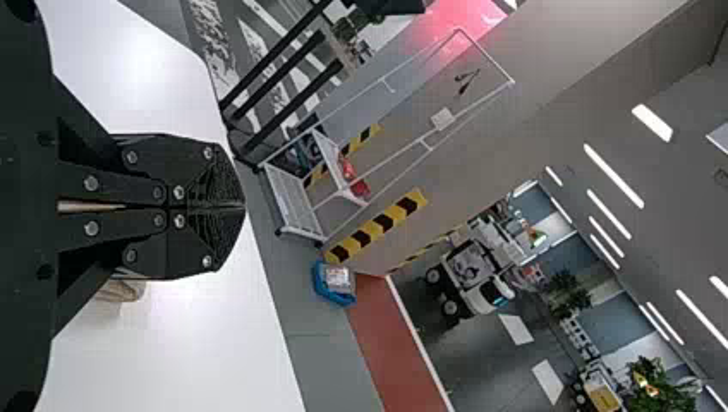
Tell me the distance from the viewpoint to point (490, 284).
434.2 centimetres.
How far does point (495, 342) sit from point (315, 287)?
375.0 centimetres.
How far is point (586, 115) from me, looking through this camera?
233.2 centimetres.
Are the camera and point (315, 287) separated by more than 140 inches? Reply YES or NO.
NO.
